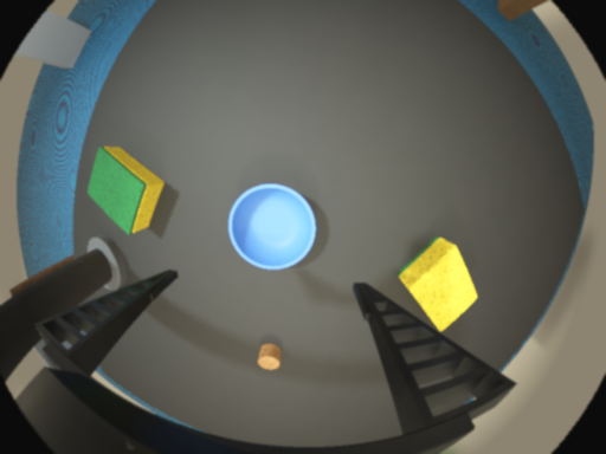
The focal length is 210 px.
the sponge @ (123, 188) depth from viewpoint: 167 mm
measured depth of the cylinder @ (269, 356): 239 mm
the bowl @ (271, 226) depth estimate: 215 mm
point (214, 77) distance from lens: 176 mm
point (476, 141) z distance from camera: 192 mm
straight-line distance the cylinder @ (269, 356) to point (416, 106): 358 mm
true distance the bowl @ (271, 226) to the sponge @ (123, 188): 176 mm
